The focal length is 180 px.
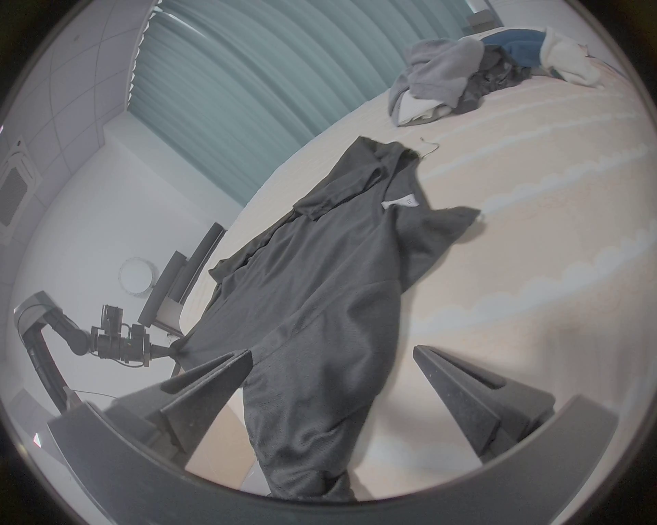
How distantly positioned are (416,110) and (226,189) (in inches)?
107.70

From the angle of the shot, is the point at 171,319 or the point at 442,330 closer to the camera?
the point at 442,330

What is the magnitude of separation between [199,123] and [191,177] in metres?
0.799

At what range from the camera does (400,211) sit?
13.6 cm

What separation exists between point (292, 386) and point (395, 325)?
0.089 m

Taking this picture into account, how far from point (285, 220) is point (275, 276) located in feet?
0.443

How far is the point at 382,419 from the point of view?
0.078 metres

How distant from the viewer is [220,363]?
0.232 feet

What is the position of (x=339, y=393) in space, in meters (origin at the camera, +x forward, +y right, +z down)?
(0.096, 0.008, 0.083)

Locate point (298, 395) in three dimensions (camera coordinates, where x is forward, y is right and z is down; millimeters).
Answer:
(109, -21, 96)

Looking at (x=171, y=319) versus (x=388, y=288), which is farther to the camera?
(x=171, y=319)

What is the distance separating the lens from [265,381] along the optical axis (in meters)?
0.140

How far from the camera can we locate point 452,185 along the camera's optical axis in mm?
136

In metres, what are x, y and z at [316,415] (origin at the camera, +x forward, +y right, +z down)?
(0.094, -0.008, 0.100)

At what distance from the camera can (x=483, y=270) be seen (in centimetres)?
8.7

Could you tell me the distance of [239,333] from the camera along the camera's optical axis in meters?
0.226

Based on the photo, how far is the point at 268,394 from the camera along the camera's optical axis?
12.8 centimetres

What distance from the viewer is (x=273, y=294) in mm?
220

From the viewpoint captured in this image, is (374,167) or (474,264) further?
(374,167)

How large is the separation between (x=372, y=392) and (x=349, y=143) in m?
0.523

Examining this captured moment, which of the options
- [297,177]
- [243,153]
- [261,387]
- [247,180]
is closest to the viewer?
[261,387]

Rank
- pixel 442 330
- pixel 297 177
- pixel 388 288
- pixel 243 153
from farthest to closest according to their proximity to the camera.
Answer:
pixel 243 153, pixel 297 177, pixel 388 288, pixel 442 330

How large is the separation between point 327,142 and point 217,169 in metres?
2.122
